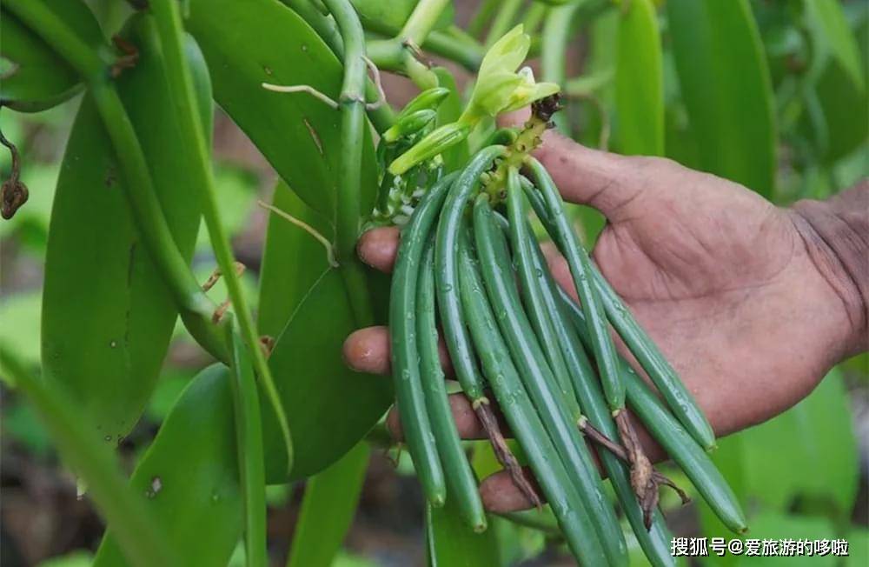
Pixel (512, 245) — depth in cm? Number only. 52.0
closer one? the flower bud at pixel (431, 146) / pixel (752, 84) flower bud at pixel (431, 146)
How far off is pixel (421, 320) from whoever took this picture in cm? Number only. 50.5
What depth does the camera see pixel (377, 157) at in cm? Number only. 53.1
